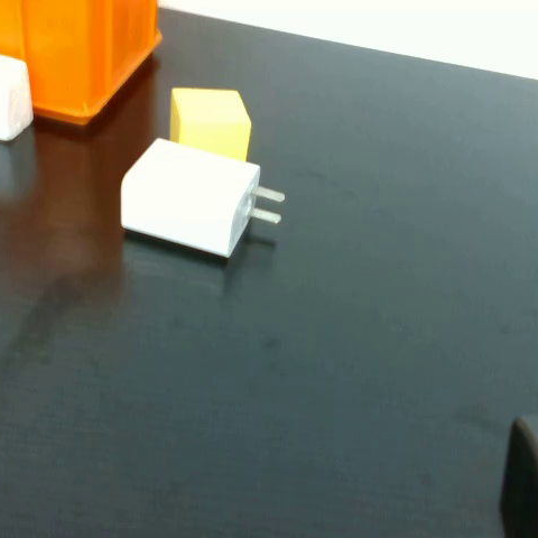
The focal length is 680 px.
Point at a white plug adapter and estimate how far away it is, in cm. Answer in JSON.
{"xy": [191, 196], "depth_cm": 31.2}
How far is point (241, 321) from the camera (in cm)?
29.4
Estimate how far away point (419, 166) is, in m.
0.431
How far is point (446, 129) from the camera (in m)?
0.479
